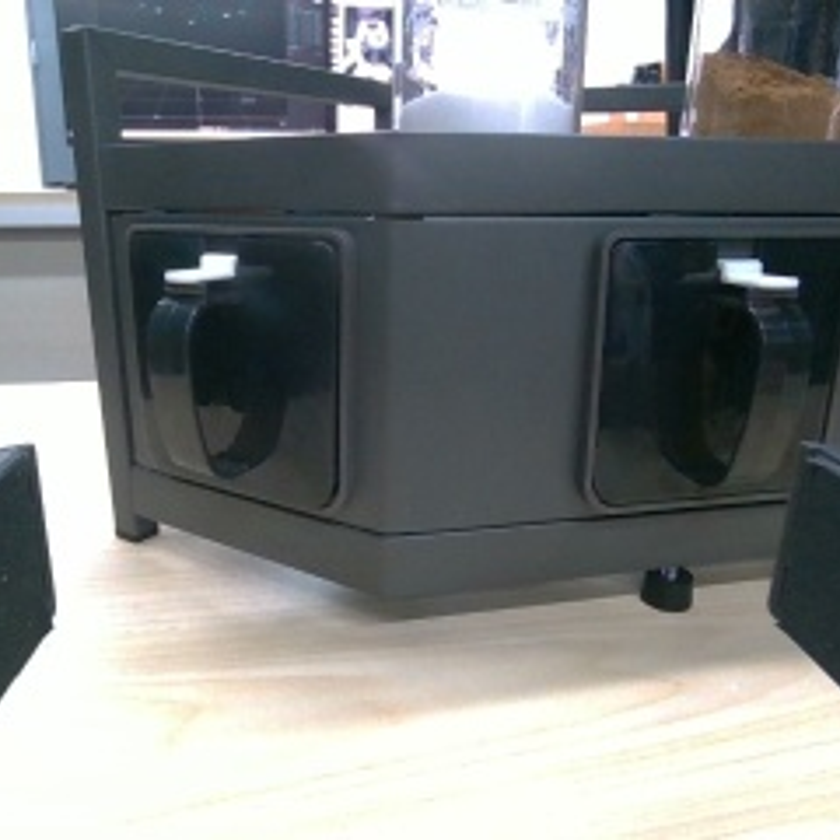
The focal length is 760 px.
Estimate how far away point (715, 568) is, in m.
0.234
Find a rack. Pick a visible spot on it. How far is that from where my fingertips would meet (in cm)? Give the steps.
Where the fingertips would meet: at (400, 471), depth ≈ 11.4 cm
Rack: at (505, 351), depth ≈ 17.9 cm
Forward = object depth − fingertip depth = 17.9 − 11.4 = 6.5 cm
Right of the fingertips ≈ 3.0 cm
Down from the fingertips ≈ -2.4 cm
Total distance = √(forward² + right² + down²) = √(6.5² + 3.0² + (-2.4)²) = 7.6 cm
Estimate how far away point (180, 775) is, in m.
0.148
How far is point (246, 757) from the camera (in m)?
0.154
